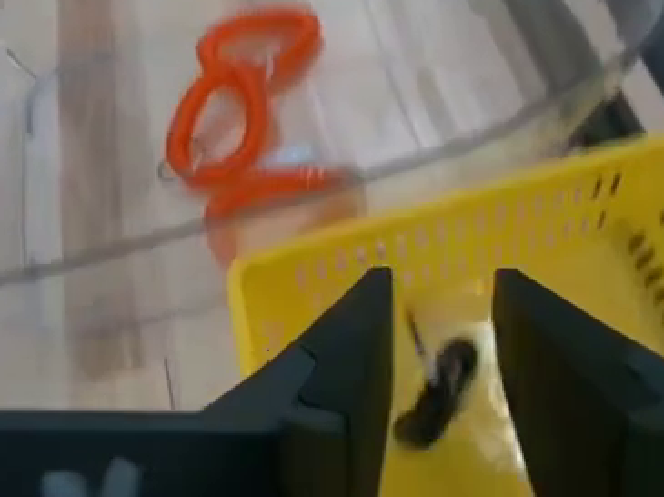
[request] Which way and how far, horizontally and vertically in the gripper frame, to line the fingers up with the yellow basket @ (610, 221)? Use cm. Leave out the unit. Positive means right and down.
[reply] (7.1, 3.2)
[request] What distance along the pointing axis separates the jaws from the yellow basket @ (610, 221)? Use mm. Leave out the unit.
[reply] 103
